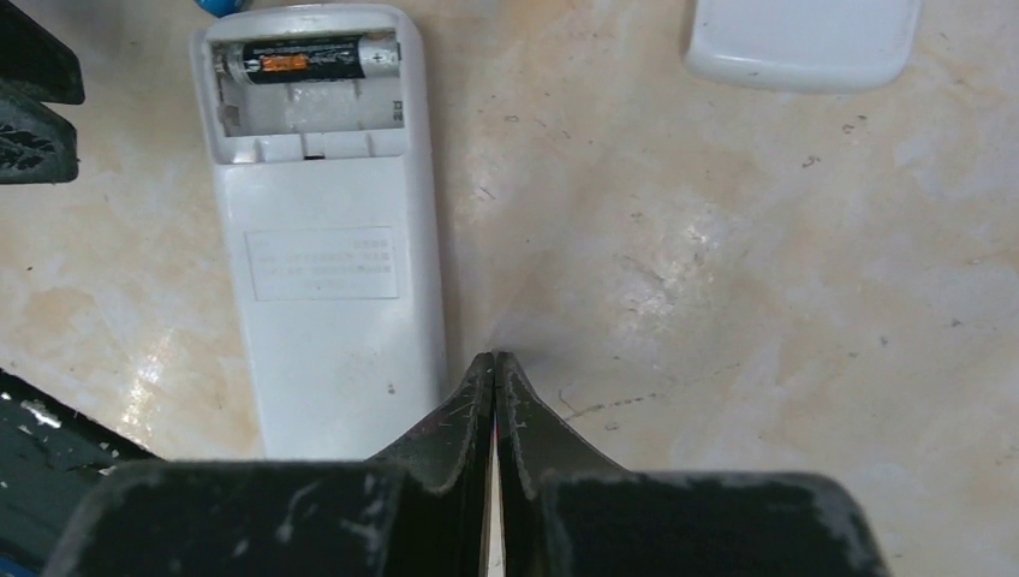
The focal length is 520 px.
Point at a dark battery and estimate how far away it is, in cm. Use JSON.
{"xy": [345, 57], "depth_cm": 11.9}
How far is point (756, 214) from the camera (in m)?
0.14
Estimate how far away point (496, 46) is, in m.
0.13
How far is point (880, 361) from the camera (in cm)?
14.3
